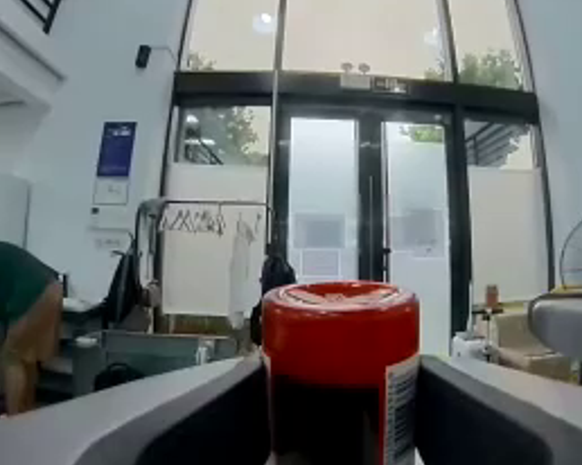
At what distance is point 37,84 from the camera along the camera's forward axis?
2368 millimetres

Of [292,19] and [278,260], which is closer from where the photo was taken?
[278,260]

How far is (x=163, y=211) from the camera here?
8.196 ft

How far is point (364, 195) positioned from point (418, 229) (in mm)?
551

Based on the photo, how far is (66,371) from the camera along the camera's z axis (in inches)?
83.81

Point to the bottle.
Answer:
(344, 436)

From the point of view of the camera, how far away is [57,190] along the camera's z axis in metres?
2.51

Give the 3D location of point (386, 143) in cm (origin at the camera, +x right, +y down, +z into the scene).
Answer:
(82.8, -77.4, 280.8)

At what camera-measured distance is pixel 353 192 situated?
2.79 meters

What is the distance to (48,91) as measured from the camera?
2.50 m

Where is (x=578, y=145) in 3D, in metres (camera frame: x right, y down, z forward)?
(2.667, -0.763, 2.442)

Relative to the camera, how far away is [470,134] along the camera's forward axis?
9.244 ft

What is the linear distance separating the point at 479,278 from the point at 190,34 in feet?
11.47

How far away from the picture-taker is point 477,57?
2.87 metres

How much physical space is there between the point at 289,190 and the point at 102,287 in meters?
1.63

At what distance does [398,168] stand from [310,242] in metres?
0.99
